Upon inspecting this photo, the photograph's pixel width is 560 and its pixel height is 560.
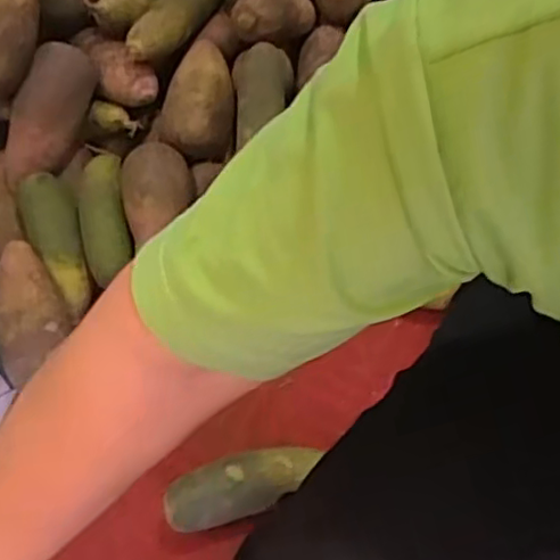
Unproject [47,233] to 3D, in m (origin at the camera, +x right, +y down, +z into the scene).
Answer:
(-0.259, -0.051, 0.831)

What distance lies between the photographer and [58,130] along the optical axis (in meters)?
0.855

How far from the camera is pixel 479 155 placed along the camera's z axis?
0.698ft

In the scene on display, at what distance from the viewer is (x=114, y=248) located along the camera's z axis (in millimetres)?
878

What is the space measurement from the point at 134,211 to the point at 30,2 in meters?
0.256

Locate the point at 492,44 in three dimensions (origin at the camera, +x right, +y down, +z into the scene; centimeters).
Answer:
(5.6, -6.2, 19.4)

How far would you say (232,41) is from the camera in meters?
0.999

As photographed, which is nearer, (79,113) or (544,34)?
(544,34)

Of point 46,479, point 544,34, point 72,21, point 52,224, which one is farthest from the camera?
point 72,21

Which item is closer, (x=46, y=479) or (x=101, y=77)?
(x=46, y=479)

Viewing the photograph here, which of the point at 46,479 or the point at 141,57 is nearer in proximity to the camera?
the point at 46,479

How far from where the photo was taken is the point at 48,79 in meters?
0.878

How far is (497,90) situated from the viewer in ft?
0.655

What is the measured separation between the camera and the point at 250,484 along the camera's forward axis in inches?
27.69

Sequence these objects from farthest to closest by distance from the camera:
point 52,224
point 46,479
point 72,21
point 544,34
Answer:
point 72,21, point 52,224, point 46,479, point 544,34

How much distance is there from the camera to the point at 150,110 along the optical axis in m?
0.931

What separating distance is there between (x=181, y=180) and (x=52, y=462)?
551 mm

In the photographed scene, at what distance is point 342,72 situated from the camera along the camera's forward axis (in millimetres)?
237

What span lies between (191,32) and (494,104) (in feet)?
2.598

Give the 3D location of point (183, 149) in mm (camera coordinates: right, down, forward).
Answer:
(-114, -155, 883)

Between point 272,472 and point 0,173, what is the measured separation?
0.466 meters

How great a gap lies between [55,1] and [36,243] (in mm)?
308

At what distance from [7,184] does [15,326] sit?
18.6 cm
